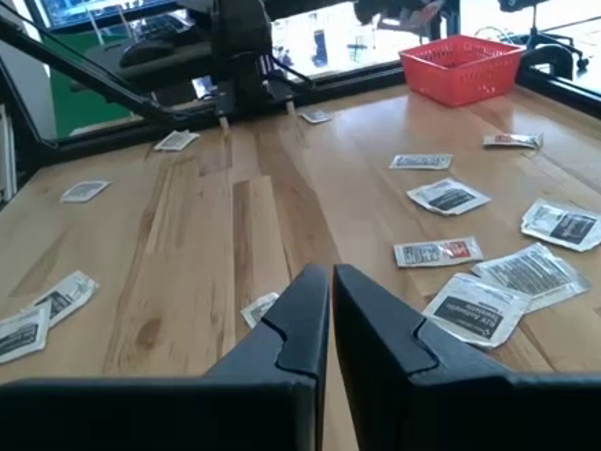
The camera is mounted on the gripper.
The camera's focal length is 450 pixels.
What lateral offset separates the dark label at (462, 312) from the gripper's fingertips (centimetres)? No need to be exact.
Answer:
10 right
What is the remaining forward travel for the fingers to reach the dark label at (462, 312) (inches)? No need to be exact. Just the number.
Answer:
6
